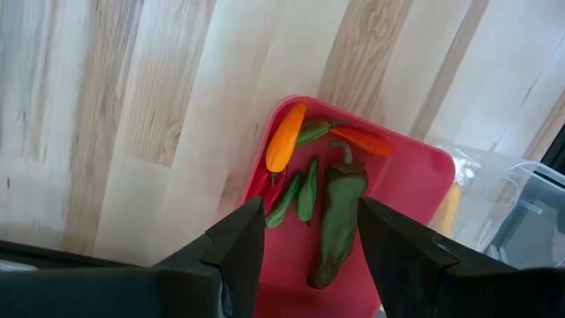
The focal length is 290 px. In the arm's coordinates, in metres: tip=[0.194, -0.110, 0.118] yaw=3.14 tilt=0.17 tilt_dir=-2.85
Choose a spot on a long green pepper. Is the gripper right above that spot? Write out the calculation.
Long green pepper: at (337, 216)
Where the gripper would land: (276, 147)
Gap right in the image ≈ 0.045 m
Gap up in the image ≈ -0.055 m
Image right, in the arm's axes = (cos(yaw), sin(yaw)) = (cos(3.14), sin(3.14)) = (-1.000, 0.002)
Image up, in the arm's axes = (-sin(yaw), cos(yaw)) = (-0.002, -1.000)
Move = gap right × image right + gap up × image up = 0.045 × (-1.000, 0.002) + (-0.055) × (-0.002, -1.000) = (-0.045, 0.055) m
New position = tip + move = (0.194, -0.110) + (-0.045, 0.055) = (0.149, -0.055) m
Distance to move = √((-0.045)² + 0.055²) = 0.071 m
Lined up (within 0.02 m)? 0.071 ≥ 0.02, so no
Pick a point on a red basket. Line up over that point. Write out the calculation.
Red basket: at (415, 177)
Where the gripper would land: (276, 147)
Gap right in the image ≈ 0.101 m
Gap up in the image ≈ -0.024 m
Image right, in the arm's axes = (cos(yaw), sin(yaw)) = (cos(3.14), sin(3.14)) = (-1.000, 0.002)
Image up, in the arm's axes = (-sin(yaw), cos(yaw)) = (-0.002, -1.000)
Move = gap right × image right + gap up × image up = 0.101 × (-1.000, 0.002) + (-0.024) × (-0.002, -1.000) = (-0.101, 0.024) m
New position = tip + move = (0.194, -0.110) + (-0.101, 0.024) = (0.093, -0.086) m
Distance to move = √((-0.101)² + 0.024²) = 0.104 m
Lined up before moving (within 0.02 m)? 0.104 ≥ 0.02, so no
